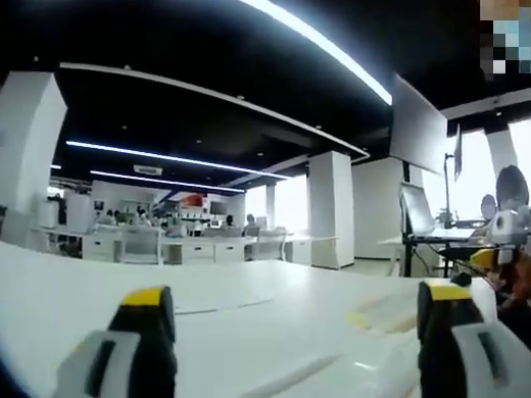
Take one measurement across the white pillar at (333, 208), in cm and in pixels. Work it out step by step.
Real size: about 101.6 cm
Endpoints: (309, 210), (352, 208)
Size in the image = sqrt((352 - 309)^2 + (210 - 208)^2) = 43 px
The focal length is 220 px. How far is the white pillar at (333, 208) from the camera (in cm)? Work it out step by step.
Distance = focal length * real size / size in the image = 220 * 101.6 / 43 = 519.8 cm
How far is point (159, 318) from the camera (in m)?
0.06
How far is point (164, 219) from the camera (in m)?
5.48
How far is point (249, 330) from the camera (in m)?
0.37
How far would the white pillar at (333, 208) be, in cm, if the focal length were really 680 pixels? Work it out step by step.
Distance = focal length * real size / size in the image = 680 * 101.6 / 43 = 1606.7 cm
